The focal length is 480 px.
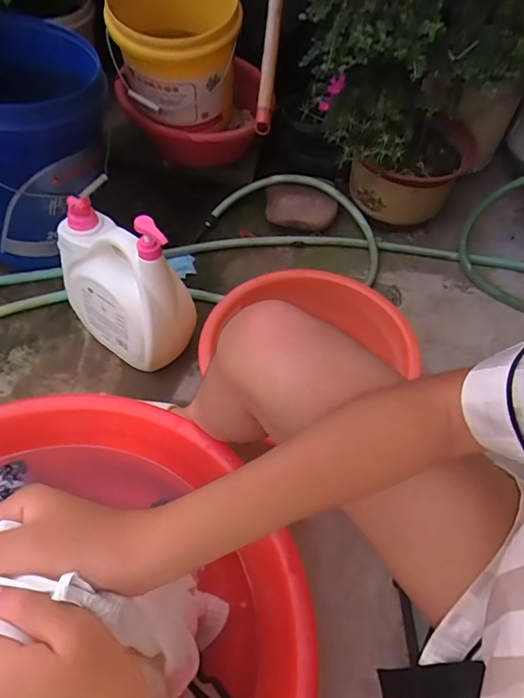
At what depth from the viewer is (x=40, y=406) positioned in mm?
639

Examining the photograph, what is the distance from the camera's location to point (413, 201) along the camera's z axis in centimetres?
102.5

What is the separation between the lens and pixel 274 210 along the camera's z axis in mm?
1116

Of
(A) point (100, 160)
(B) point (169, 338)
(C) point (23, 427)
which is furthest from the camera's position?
(A) point (100, 160)

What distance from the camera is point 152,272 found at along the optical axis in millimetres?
732

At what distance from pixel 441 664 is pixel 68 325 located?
2.744 feet

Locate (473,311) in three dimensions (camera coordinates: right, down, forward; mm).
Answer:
(444, -79, 1006)

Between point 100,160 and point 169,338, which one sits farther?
point 100,160

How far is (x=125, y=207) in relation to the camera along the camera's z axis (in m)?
1.168

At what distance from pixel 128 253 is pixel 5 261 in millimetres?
428

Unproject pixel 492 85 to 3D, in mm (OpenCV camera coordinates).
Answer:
(414, -473, 860)

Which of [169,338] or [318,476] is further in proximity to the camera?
[169,338]

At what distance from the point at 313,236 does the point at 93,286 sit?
525 mm

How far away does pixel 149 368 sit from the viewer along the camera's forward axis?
34.06 inches

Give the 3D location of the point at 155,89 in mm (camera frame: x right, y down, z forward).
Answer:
(-225, -550, 1016)

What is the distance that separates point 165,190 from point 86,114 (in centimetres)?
25.8

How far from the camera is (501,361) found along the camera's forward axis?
30.9cm

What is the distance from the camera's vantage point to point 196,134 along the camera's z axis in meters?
1.062

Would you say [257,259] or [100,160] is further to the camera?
[257,259]

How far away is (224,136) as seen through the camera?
104.3 centimetres

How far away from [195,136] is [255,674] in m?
1.005

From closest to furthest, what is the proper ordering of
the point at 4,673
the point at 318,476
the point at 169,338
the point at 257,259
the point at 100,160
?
the point at 4,673 < the point at 318,476 < the point at 169,338 < the point at 100,160 < the point at 257,259

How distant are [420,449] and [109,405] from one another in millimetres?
445
